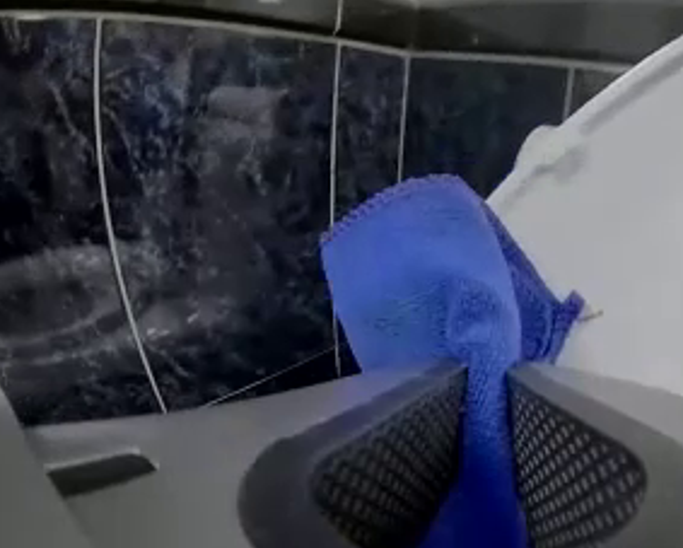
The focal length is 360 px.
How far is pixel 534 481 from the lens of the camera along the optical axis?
0.094m

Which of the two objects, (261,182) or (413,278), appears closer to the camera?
(413,278)

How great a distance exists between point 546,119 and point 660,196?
0.795 ft

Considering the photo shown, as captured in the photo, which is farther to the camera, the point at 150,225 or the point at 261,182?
the point at 261,182

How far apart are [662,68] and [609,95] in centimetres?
2.1

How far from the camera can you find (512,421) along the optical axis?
0.105m

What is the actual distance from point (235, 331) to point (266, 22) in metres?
0.322

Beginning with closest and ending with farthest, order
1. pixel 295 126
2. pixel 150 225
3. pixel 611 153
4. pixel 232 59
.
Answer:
pixel 611 153, pixel 232 59, pixel 150 225, pixel 295 126

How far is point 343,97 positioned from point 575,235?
343mm

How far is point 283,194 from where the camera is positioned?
40.6 centimetres

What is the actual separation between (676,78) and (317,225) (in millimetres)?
399

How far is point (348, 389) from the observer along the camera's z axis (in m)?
0.100

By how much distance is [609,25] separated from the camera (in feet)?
0.648

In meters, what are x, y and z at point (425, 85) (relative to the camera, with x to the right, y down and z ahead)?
(0.091, -0.225, 0.397)

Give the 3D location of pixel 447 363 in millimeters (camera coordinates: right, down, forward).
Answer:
(30, 28, 110)

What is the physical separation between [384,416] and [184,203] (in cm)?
32.3

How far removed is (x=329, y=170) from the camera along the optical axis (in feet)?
1.391

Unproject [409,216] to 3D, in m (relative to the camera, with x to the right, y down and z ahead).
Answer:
(0.021, -0.018, 0.118)

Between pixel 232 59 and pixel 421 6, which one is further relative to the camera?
pixel 421 6

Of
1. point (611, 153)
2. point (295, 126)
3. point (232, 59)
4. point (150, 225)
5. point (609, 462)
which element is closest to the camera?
point (609, 462)

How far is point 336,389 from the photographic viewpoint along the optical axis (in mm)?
100

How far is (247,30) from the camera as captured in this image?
306 mm

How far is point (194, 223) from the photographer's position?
0.368 metres
